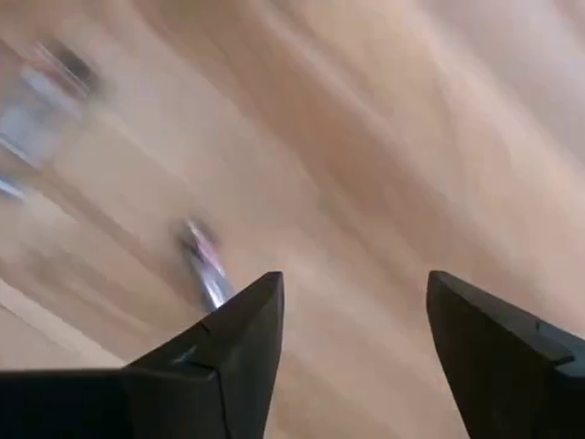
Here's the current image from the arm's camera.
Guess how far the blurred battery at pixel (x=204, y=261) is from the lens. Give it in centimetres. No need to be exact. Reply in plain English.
Seen from the camera, the blurred battery at pixel (x=204, y=261) lies at a depth of 20 centimetres.
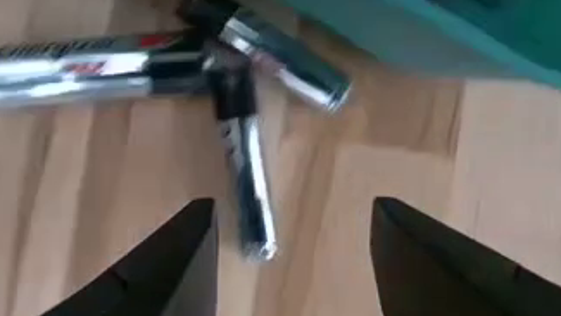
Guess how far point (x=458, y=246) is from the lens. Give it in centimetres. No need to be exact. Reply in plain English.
Seen from the camera, point (x=458, y=246) lies at a depth of 8 centimetres.
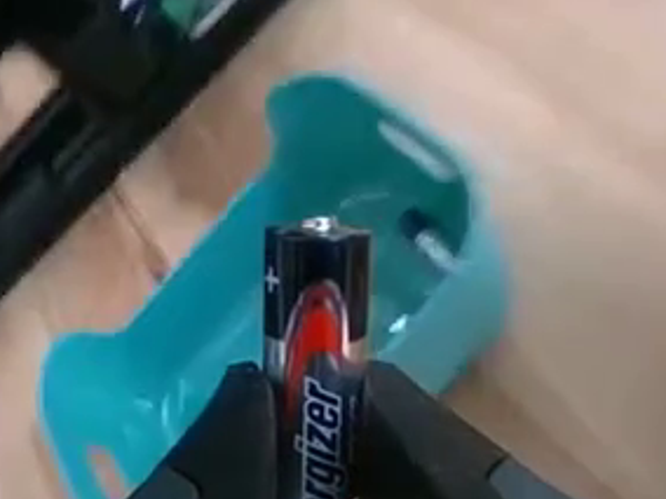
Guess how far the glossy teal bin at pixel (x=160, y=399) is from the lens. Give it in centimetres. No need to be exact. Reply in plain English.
Seen from the camera, the glossy teal bin at pixel (x=160, y=399) lies at a depth of 30 centimetres.
